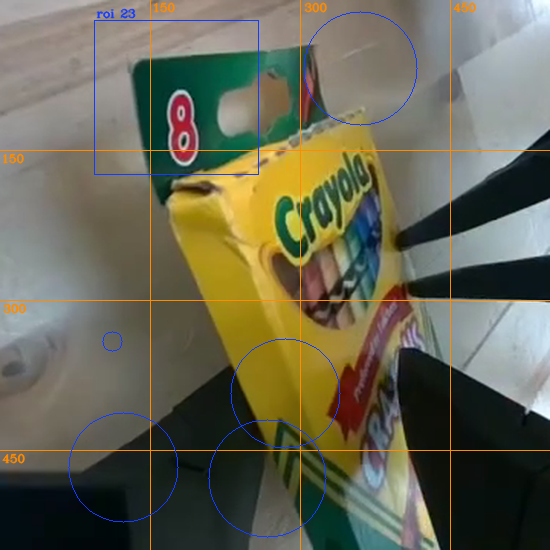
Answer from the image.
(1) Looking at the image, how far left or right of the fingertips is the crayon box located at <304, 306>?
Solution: 0.008 metres left
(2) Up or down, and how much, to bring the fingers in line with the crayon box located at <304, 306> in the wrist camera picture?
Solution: 0.022 metres up
